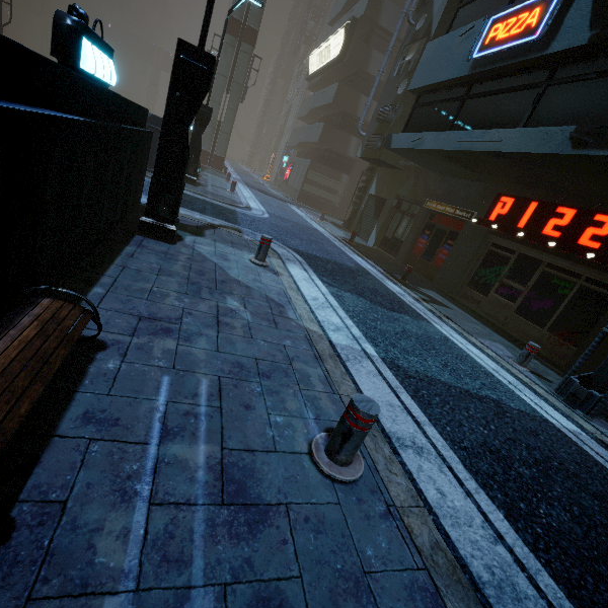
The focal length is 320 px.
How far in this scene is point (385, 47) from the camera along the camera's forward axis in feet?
86.2

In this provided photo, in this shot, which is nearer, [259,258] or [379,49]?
[259,258]

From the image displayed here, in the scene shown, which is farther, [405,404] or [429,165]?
[429,165]

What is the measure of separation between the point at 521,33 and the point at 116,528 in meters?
11.4

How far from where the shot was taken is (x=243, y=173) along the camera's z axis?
37.3m

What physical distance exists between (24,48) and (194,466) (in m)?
3.04

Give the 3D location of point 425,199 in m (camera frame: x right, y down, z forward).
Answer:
(5.31, -4.60, 14.47)

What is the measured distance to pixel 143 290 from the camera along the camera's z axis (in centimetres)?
399

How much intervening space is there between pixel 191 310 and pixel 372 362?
2.55 meters

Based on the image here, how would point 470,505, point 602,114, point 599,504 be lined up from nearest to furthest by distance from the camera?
point 470,505 → point 599,504 → point 602,114

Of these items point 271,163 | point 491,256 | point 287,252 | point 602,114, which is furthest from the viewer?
point 271,163

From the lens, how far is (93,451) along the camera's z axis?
194 cm

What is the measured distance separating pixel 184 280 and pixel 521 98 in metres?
8.83

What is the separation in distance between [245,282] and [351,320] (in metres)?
1.99

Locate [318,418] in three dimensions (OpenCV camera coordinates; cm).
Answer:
(14, 108, 304)

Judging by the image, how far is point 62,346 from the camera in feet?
6.88

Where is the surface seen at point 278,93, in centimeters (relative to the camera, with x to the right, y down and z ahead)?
(-504, -4026, 6309)

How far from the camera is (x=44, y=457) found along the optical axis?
1803mm

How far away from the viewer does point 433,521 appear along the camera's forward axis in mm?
2471

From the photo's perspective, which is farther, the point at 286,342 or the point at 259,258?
the point at 259,258

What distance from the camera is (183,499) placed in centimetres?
189

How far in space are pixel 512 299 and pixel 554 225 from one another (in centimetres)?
235

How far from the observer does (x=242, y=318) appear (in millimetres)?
4304
